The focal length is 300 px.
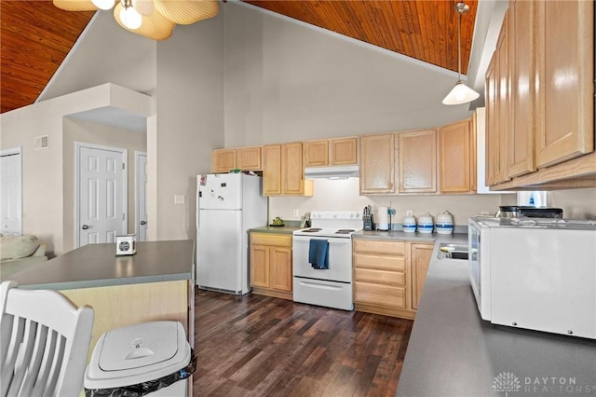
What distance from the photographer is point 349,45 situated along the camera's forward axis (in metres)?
4.14

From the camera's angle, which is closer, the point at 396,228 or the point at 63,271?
the point at 63,271

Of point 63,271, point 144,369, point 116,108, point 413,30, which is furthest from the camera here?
point 116,108

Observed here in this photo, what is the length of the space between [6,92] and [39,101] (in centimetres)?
39

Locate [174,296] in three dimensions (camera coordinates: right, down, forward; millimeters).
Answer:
(-685, 546, 1651)

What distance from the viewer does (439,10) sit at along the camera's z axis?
2.51 metres

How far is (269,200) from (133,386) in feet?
12.1

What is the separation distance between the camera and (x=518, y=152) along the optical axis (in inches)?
45.0

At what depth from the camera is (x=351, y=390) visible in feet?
6.78

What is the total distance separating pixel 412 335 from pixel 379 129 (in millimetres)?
3434

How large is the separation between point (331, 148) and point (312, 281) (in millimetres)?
1741

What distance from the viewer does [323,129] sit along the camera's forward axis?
4.37m

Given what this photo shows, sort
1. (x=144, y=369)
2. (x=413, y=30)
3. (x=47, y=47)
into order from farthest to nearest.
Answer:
(x=47, y=47) > (x=413, y=30) > (x=144, y=369)

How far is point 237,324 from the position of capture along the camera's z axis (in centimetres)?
317

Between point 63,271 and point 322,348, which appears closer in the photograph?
point 63,271

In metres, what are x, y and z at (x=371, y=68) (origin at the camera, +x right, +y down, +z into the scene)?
(0.99, -1.76, 4.04)

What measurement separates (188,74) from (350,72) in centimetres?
243

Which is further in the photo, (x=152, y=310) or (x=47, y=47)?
(x=47, y=47)

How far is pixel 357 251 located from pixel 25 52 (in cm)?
531

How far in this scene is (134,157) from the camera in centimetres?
492

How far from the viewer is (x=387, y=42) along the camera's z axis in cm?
365

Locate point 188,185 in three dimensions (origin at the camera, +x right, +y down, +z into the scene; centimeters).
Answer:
(-164, -19, 447)

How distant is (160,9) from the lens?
94.4 inches
